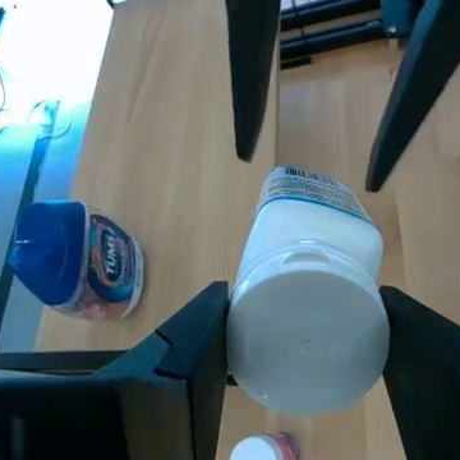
Operator: Looking at the image, how far left or right of the fingertips is the white bottle located at 308,321, in millimeters? Tell me briefly.
Robot: 3 mm left, approximately.
Operator: Looking at the image, how far left or right of the fingertips is the blue-capped bottle located at 74,257, in millimeters? Tell me briefly.
Robot: 127 mm left, approximately.
Operator: What forward distance along the approach axis separates the fingertips from the blue-capped bottle located at 74,257, in millimeters? Tell me briefly.
Robot: Approximately 126 mm.
